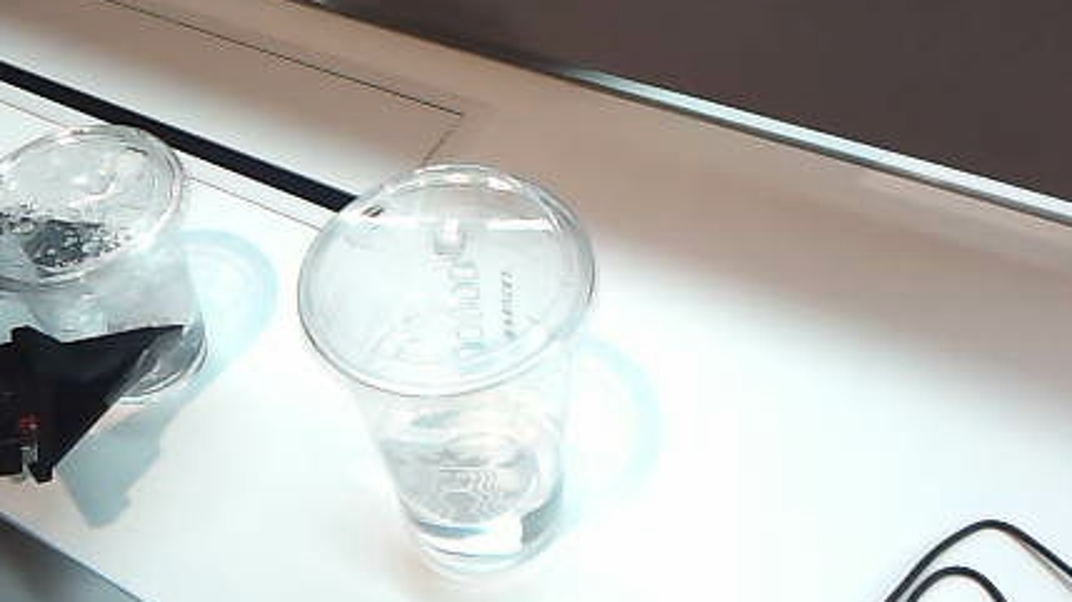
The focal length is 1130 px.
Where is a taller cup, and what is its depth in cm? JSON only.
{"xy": [443, 293], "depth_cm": 35.9}
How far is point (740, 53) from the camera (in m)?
0.546
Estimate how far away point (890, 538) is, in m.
0.439
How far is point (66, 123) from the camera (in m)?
0.687
